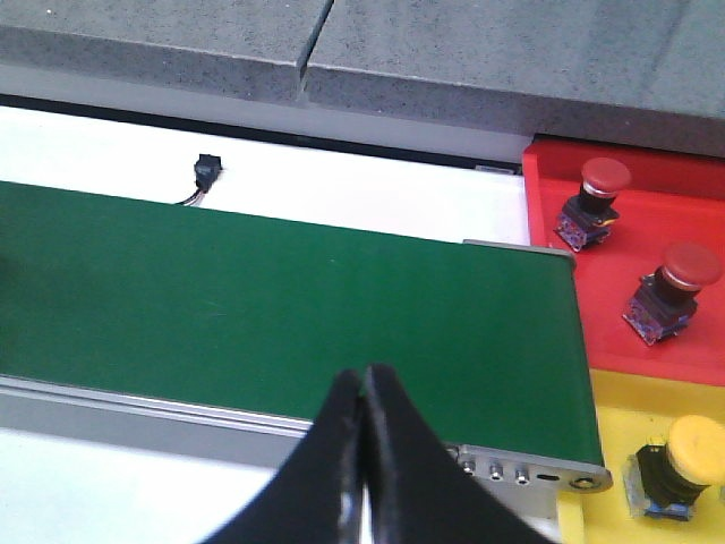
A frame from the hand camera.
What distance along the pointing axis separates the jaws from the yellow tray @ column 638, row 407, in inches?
9.1in.

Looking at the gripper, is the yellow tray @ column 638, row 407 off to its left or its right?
Right, judging by the image.

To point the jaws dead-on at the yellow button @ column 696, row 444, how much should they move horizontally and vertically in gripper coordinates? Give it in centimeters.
The gripper should go 17.3cm right and 12.4cm down.

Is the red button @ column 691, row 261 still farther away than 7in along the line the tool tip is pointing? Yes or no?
Yes.

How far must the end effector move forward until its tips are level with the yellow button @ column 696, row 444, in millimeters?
That'd be 146mm.

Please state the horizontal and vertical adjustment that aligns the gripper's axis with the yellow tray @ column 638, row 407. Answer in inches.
It's 7.4in right and 6.3in down in the gripper's frame.

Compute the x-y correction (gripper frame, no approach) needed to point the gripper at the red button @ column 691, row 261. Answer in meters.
In the gripper's own frame, pointing the fingers straight at the red button @ column 691, row 261 calls for a shift of 0.220m right and 0.064m down.

